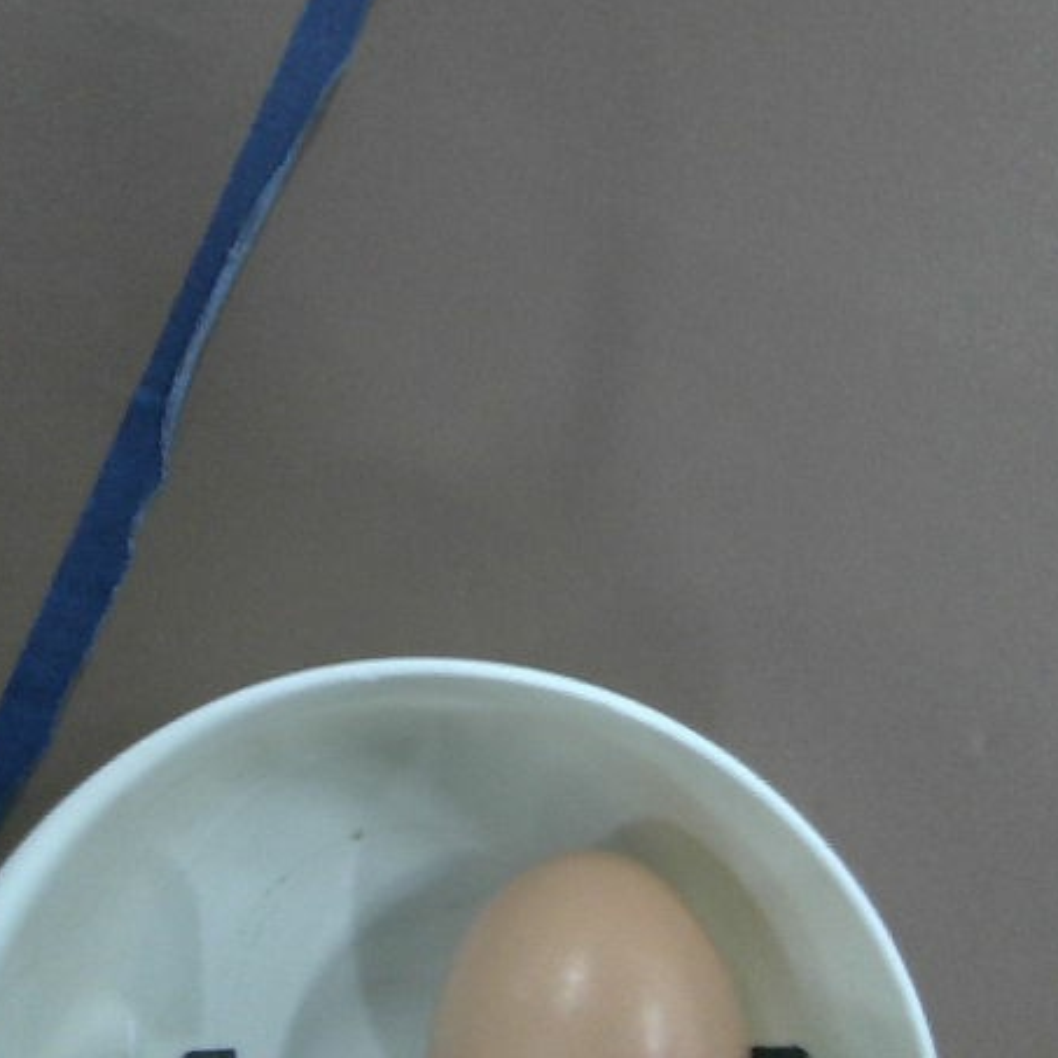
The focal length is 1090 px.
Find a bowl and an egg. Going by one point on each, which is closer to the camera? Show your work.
Bowl: pixel (262, 884), depth ≈ 16.8 cm
Egg: pixel (589, 963), depth ≈ 14.6 cm
Compare the depths: 14.6 < 16.8
Closer to the camera: egg
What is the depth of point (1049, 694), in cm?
17.7
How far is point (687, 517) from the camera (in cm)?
17.7
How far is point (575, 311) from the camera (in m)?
0.18
